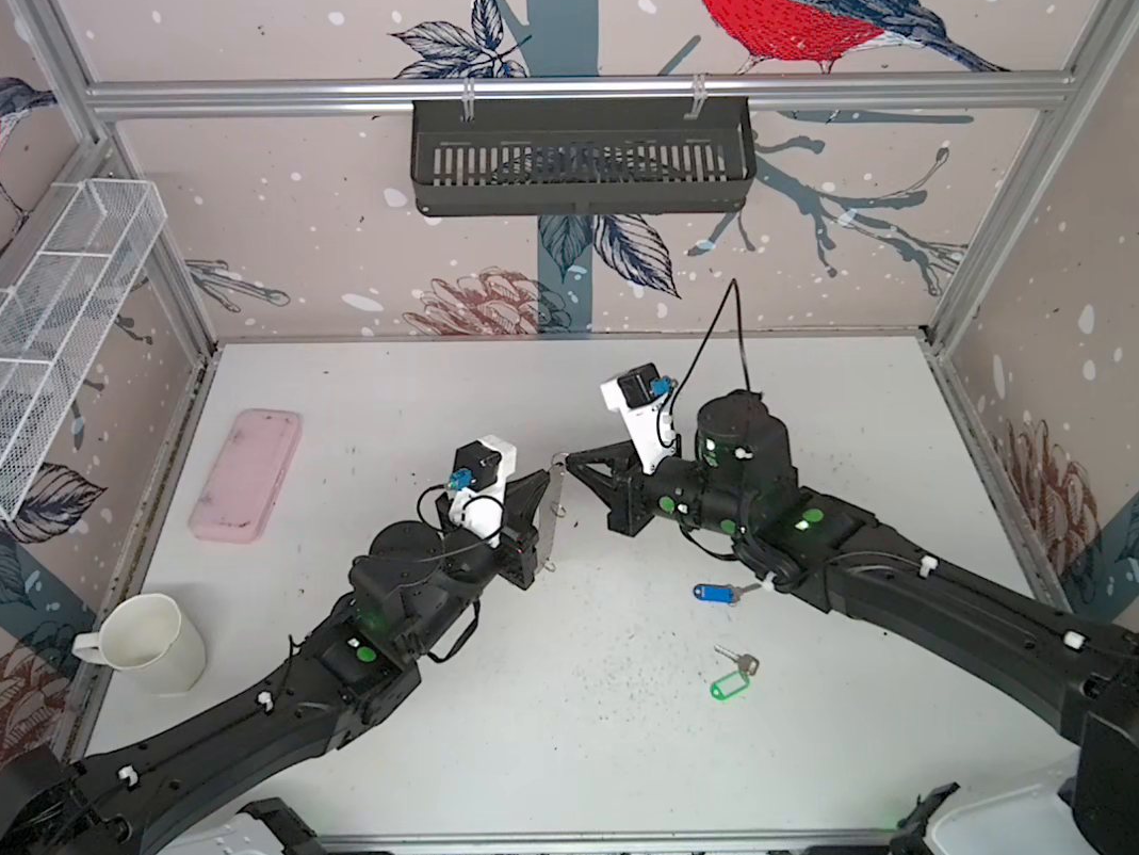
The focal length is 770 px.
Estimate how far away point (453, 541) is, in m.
0.678
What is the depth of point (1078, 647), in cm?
46.2
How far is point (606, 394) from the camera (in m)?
0.705
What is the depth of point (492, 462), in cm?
63.4
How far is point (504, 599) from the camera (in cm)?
96.1
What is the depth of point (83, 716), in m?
0.923
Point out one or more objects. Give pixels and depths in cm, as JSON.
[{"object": "green tagged key", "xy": [730, 684], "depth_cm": 88.3}, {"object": "pink plastic case", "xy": [237, 502], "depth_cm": 103.0}, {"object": "blue tagged key", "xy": [726, 595], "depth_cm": 95.2}, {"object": "white wire mesh shelf", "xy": [64, 288], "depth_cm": 87.9}]
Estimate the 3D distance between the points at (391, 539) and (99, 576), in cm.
63.6
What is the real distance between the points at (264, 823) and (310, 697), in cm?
19.0
